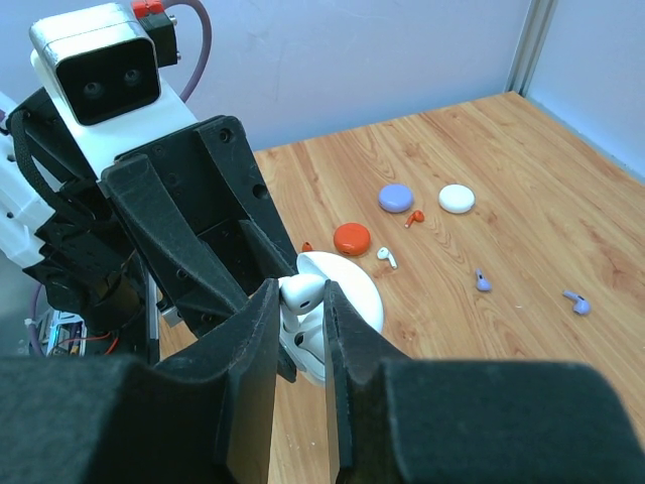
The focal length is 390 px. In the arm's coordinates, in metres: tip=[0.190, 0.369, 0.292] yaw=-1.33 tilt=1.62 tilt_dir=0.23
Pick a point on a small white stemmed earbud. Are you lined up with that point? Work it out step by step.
Small white stemmed earbud: at (300, 289)
Going straight down, the gripper lands at: (302, 291)
Offset right in the image ≈ 0.001 m
Offset up in the image ≈ -0.006 m
Image right, in the arm's axes = (cos(yaw), sin(yaw)) = (cos(-1.33), sin(-1.33)) = (0.238, -0.971)
Image up, in the arm's axes = (-sin(yaw), cos(yaw)) = (0.971, 0.238)
Move = offset right × image right + offset up × image up = 0.001 × (0.238, -0.971) + (-0.006) × (0.971, 0.238) = (-0.006, -0.002) m
Goal = tip + move = (0.190, 0.369) + (-0.006, -0.002) = (0.184, 0.367) m
Distance to move = √((-0.006)² + (-0.002)²) = 0.006 m
Lined up (within 0.02 m)? 0.006 < 0.02, so yes
